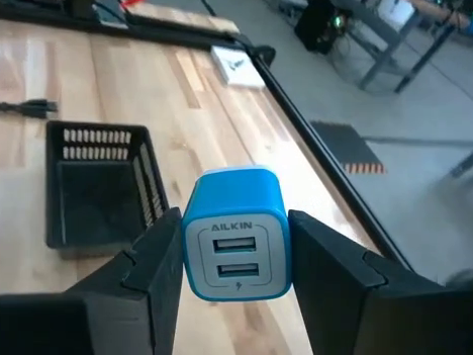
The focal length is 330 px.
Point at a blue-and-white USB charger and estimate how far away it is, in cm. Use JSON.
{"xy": [234, 222], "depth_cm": 9.3}
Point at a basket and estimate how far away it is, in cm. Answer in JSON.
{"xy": [106, 197], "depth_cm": 37.3}
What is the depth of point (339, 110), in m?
2.588
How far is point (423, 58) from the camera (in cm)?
321.6
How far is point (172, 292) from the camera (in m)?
0.081
